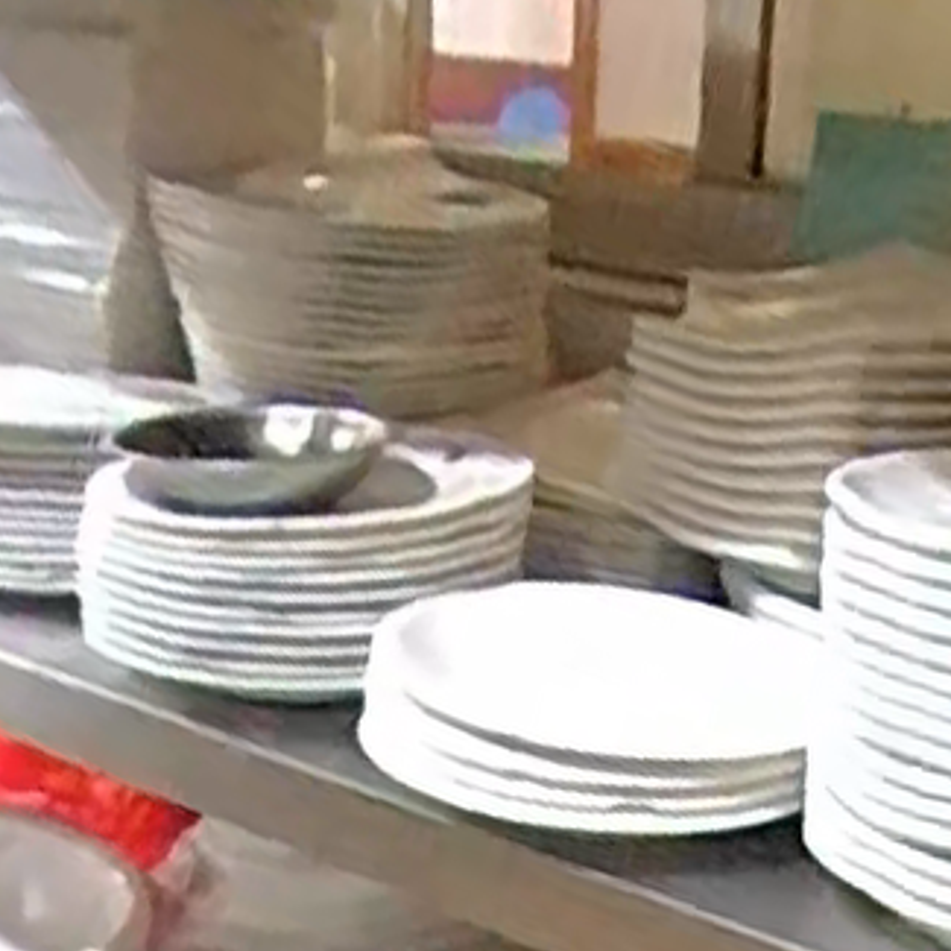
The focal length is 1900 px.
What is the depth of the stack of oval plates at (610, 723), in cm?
84.7
